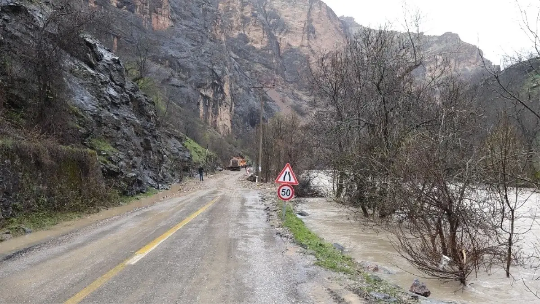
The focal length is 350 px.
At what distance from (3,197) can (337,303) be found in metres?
8.83

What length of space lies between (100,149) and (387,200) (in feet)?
43.3

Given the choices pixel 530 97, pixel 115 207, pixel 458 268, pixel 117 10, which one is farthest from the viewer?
pixel 117 10

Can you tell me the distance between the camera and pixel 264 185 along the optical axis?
3081cm

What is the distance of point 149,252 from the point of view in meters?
6.64

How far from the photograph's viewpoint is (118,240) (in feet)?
25.3

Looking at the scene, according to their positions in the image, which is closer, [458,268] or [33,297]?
[33,297]

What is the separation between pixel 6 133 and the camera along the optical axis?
34.4 ft

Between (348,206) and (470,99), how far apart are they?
6683 millimetres

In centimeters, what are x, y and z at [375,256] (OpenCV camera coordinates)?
(259, 256, 870)

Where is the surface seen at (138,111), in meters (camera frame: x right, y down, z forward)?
(-9.52, -2.97, 25.59)

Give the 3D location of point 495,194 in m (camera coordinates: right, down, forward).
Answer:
(4.60, 0.87, 7.20)

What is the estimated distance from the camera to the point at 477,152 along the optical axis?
25.4 ft

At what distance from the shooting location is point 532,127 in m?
27.7

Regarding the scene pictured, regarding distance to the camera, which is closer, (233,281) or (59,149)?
(233,281)

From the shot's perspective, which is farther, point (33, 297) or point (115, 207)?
point (115, 207)

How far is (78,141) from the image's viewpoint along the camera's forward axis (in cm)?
1532

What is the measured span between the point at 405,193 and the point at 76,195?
10708 millimetres

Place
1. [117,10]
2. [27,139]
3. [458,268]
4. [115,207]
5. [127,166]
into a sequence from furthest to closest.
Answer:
[117,10] → [127,166] → [115,207] → [27,139] → [458,268]

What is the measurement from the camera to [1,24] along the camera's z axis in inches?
527

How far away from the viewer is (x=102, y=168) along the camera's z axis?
15812mm

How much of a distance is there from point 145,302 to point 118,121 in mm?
17306

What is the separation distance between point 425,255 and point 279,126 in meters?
28.4
